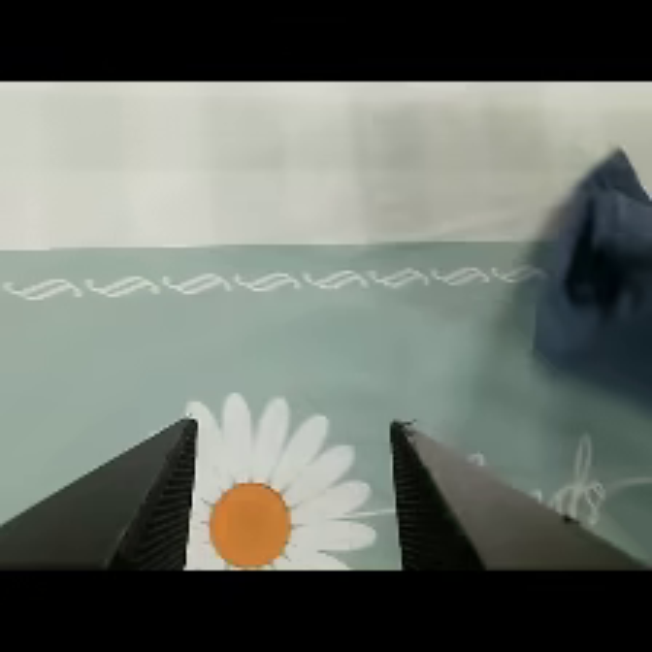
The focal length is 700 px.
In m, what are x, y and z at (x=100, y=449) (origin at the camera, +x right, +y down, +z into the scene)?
(-0.089, 0.049, 0.306)

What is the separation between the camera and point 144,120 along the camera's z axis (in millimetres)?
340

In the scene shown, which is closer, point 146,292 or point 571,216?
point 146,292

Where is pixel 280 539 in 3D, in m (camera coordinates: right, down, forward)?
(-0.011, 0.093, 0.319)

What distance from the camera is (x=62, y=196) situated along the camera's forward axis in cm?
32.4

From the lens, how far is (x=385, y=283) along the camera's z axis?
14.07 inches

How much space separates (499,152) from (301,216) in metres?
0.124

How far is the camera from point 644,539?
370 mm

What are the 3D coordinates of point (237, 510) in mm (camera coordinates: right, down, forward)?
(-30, 79, 316)

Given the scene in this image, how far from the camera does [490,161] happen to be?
388 millimetres

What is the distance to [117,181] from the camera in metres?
0.332

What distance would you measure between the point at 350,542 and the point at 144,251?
0.549 feet

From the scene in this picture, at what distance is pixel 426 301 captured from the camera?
36.1cm

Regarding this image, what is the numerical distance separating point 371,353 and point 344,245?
0.057 metres

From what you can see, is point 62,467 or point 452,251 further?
point 452,251

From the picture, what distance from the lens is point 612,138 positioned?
413mm

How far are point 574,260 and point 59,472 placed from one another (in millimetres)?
290

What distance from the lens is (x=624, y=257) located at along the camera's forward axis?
0.398 meters

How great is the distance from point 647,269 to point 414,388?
0.531ft

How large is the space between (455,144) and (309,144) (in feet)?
0.274

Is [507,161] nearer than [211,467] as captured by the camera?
No
